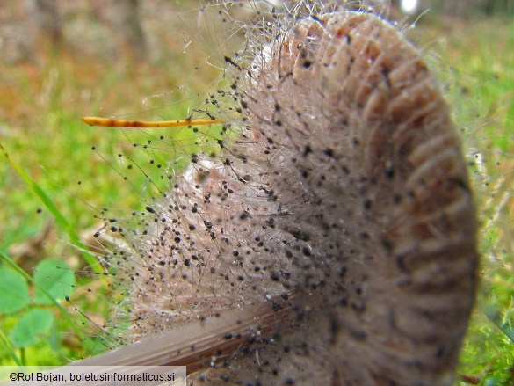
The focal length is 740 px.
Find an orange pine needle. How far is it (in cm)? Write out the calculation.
Pixel: (145, 122)
Edges: (82, 119), (222, 122)
Apparent span = sqrt((222 - 82)^2 + (122 - 119)^2) = 140 px
True span ≈ 1.6 cm
Distance = focal length * true span / apparent span = 740 * 1.6 / 140 = 8.5 cm
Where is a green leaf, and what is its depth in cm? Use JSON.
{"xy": [53, 280], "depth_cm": 10.0}
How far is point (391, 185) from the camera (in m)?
0.07
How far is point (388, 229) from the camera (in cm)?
6.7
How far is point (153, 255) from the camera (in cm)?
8.5
